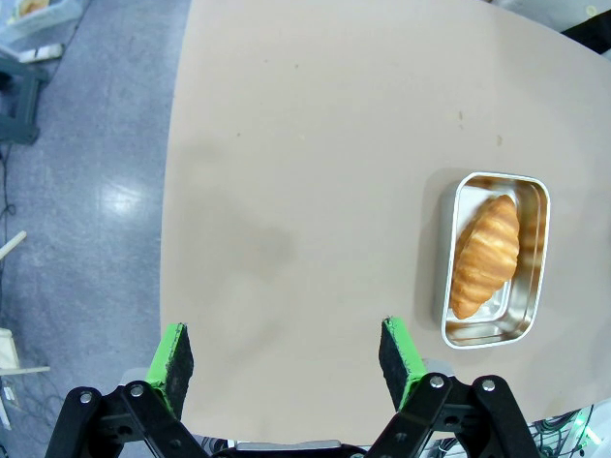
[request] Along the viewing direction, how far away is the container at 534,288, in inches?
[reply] 14.0 inches.
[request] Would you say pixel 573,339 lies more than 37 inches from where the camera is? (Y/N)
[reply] N.
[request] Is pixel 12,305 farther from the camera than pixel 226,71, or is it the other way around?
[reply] Pixel 12,305.
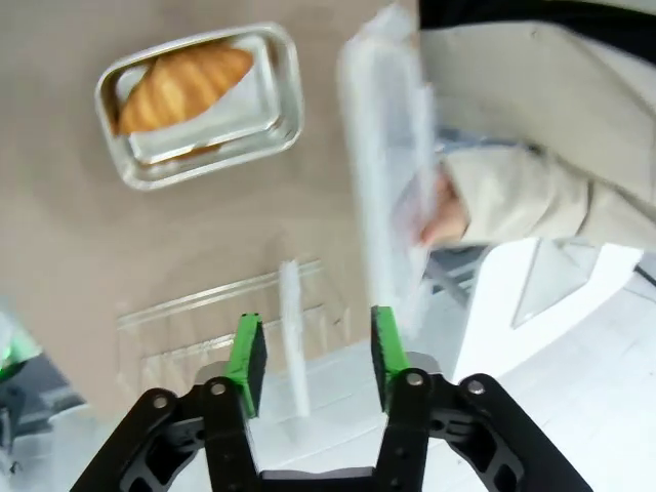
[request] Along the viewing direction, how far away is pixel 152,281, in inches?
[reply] 17.4 inches.
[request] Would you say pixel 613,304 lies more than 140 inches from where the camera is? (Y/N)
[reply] N.
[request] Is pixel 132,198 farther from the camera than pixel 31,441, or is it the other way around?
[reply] Pixel 31,441.
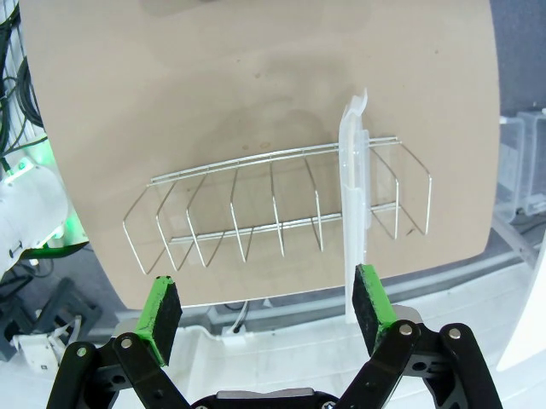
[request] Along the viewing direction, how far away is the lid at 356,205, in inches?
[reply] 7.9 inches.
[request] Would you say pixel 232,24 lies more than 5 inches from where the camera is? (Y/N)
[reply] Y.
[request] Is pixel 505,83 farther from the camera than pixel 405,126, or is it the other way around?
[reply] Pixel 505,83.
